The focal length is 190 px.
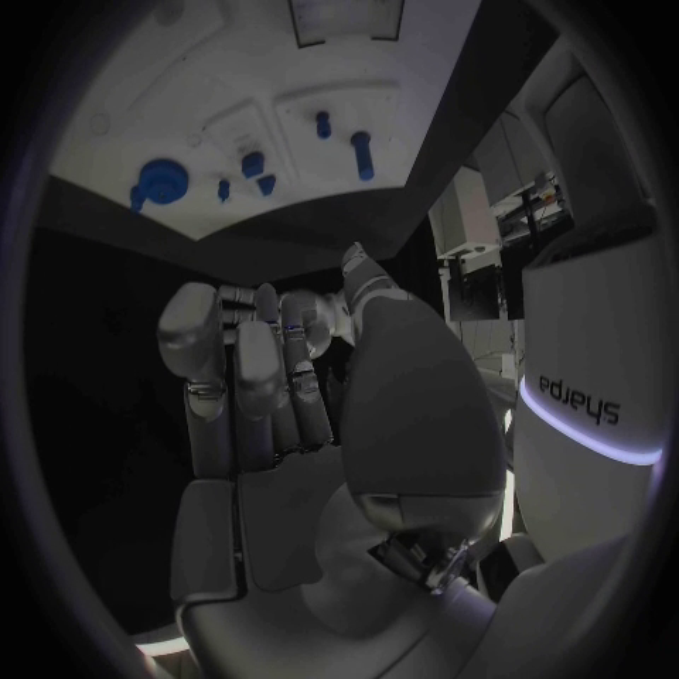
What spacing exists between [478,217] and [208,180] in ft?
5.490

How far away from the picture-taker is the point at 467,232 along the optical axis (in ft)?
3.548

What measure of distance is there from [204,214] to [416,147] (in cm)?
30.9

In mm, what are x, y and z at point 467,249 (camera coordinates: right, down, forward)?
(1049, -568, 1235)

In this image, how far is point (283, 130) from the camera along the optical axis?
0.138 meters

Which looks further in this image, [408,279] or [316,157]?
[408,279]

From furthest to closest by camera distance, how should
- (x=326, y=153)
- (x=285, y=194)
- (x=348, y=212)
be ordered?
1. (x=348, y=212)
2. (x=285, y=194)
3. (x=326, y=153)

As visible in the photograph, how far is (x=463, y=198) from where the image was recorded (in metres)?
1.061

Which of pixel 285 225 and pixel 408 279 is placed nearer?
pixel 285 225

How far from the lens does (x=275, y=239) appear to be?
0.382m

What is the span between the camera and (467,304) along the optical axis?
138.3 centimetres

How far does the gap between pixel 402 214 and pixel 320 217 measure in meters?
0.175

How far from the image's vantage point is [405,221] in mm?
391

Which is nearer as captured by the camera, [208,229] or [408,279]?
[208,229]

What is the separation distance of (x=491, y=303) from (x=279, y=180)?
1649 millimetres

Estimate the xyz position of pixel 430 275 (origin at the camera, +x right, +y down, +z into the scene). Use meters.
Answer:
(0.693, -0.371, 1.253)

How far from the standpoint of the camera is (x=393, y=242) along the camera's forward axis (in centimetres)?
51.2

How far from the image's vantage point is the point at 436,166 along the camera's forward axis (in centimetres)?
21.3

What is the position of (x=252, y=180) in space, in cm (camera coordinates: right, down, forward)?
(-10.4, -16.0, 19.4)

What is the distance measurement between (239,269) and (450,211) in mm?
1421

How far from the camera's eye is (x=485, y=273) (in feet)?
4.051

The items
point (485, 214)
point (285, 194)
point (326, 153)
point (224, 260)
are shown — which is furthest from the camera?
point (485, 214)

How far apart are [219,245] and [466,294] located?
5.296 ft
